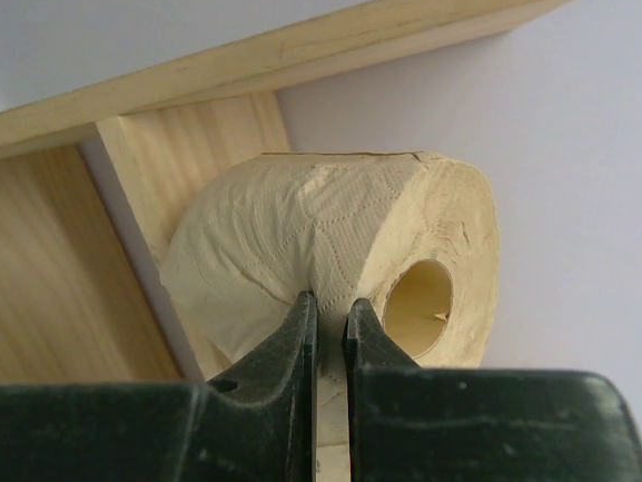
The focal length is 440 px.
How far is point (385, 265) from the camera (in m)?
0.147
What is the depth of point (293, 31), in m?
0.169
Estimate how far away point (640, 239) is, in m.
0.370
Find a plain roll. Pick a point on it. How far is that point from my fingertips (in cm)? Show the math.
Where the fingertips would meet: at (348, 299), depth ≈ 14.9 cm
Plain roll: at (392, 229), depth ≈ 14.5 cm
Forward = object depth - fingertip depth = 14.5 - 14.9 = -0.4 cm
Right of the fingertips ≈ 1.4 cm
Down from the fingertips ≈ -2.3 cm
Distance = √(forward² + right² + down²) = √((-0.4)² + 1.4² + (-2.3)²) = 2.7 cm
